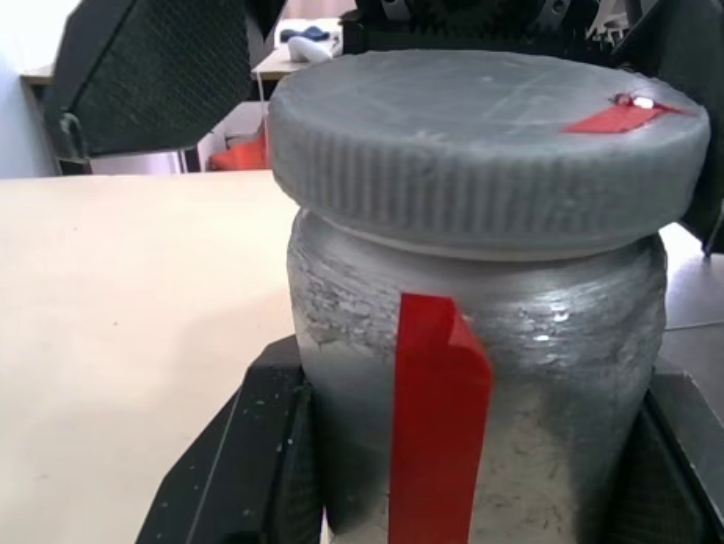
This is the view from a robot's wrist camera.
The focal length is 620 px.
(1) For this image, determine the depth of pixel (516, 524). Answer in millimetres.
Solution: Approx. 67 mm
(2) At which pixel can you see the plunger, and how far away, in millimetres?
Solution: I can't tell, because I don't see any plunger.
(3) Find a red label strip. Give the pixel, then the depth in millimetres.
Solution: (436, 482), 65 mm
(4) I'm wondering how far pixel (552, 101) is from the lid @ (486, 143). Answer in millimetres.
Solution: Approx. 17 mm
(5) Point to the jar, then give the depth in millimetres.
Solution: (456, 449), 63 mm
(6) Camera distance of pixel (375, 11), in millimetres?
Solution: Approx. 137 mm
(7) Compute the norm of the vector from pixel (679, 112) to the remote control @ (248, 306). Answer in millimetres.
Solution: The camera can't see the remote control from here.
